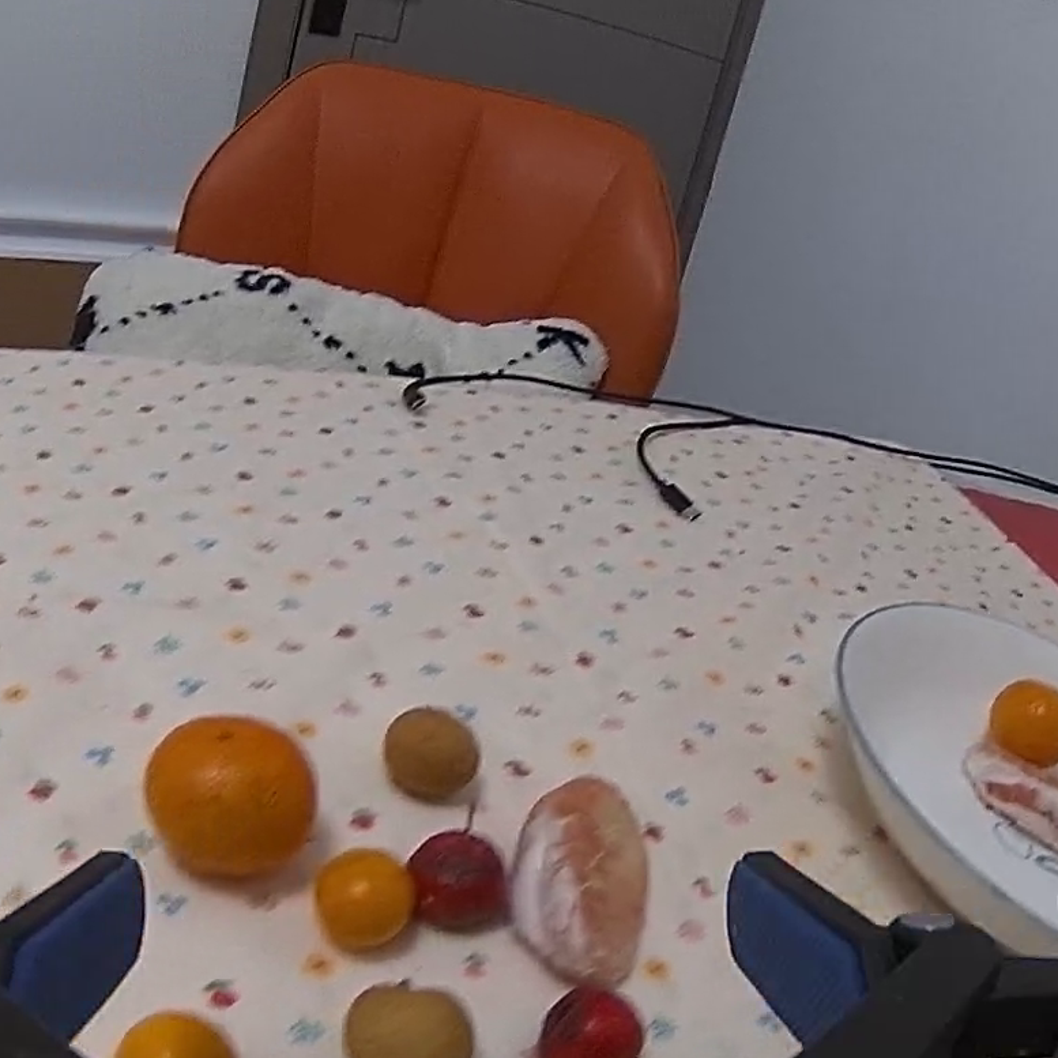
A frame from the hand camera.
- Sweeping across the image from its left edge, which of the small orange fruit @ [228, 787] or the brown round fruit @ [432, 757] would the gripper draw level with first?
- The small orange fruit.
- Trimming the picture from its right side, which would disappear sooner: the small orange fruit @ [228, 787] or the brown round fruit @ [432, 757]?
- The brown round fruit.
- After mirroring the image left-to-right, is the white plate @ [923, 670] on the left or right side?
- Left.
